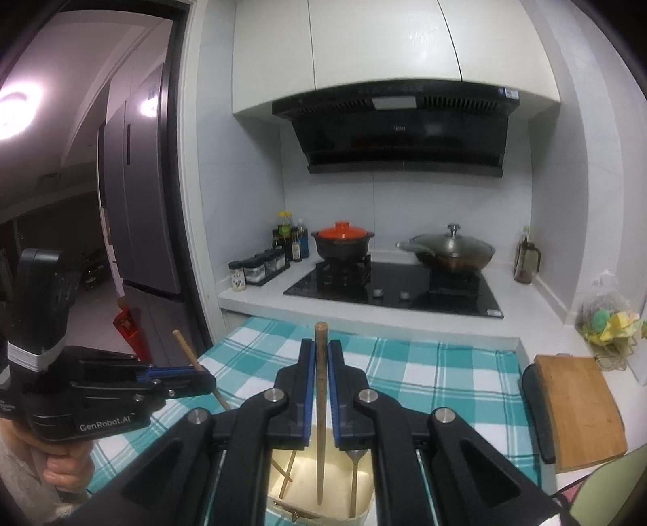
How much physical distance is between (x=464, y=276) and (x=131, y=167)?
1.503 meters

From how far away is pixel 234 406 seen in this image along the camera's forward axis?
0.475 metres

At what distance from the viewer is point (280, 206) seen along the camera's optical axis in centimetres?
125.9

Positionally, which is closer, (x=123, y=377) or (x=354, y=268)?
(x=123, y=377)

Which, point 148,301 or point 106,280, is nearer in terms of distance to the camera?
point 148,301

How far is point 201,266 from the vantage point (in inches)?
32.33

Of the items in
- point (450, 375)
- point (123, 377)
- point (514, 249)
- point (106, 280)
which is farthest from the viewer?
point (106, 280)

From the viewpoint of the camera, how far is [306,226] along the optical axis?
129.8 centimetres

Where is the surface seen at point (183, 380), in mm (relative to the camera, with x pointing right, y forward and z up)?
(-104, 159, -77)

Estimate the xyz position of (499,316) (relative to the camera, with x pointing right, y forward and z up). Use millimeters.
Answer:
(543, 601, -110)

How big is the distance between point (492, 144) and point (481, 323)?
2.224 feet

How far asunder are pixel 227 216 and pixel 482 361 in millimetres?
993

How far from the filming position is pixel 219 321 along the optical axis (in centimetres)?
92.7

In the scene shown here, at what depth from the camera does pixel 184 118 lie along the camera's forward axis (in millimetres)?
620

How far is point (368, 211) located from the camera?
45.12 inches

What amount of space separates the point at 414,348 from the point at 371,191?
2.542 ft

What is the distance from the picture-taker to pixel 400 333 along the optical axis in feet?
2.123
